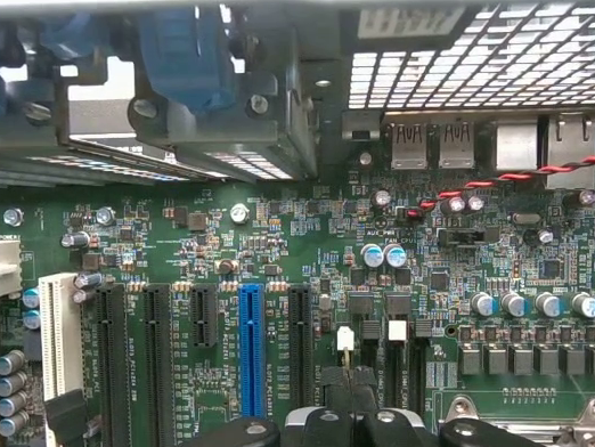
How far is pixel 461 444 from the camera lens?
91 millimetres

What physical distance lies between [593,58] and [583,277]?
112 mm

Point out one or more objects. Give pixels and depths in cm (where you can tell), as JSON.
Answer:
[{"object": "processor socket", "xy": [538, 428], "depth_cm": 17.8}, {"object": "red-black wire", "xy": [544, 169]}, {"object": "green motherboard", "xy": [293, 240], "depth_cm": 19.0}]

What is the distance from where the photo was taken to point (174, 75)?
68 millimetres

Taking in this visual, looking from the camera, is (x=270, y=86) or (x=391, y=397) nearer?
(x=270, y=86)

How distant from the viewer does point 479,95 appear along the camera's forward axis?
0.131 m

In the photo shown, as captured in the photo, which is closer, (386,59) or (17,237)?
(386,59)

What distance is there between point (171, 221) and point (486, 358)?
0.471 feet

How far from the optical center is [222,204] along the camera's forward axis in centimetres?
19.2

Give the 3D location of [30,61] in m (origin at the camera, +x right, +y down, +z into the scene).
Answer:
(-0.048, -0.029, 0.082)

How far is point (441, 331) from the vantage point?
0.185 m

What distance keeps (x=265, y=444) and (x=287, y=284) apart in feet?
0.333

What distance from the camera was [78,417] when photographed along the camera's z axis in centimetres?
18.2

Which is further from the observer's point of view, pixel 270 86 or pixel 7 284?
pixel 7 284

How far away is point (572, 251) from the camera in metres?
0.179

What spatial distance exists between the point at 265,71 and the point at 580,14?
0.055 metres

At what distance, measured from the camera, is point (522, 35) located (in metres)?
0.085

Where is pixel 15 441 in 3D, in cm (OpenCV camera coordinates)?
(-12.7, 9.9, 20.3)
